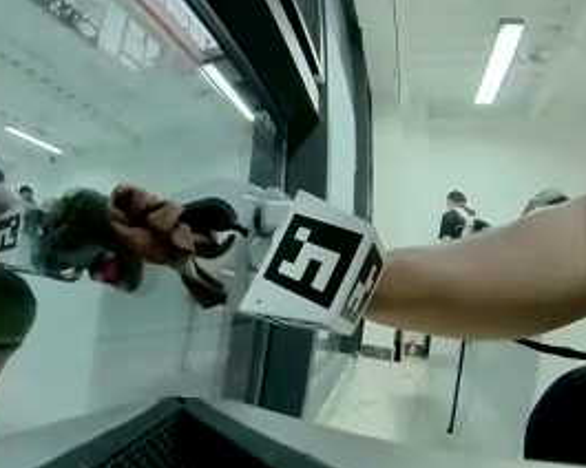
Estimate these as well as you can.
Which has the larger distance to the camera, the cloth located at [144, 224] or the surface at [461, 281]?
the surface at [461, 281]
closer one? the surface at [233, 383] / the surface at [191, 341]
the surface at [191, 341]
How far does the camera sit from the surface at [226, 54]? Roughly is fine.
approximately 538 millimetres
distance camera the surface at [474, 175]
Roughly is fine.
approximately 3267 millimetres
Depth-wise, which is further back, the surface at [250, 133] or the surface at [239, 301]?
the surface at [250, 133]
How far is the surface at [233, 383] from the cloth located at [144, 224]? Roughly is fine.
approximately 518 millimetres
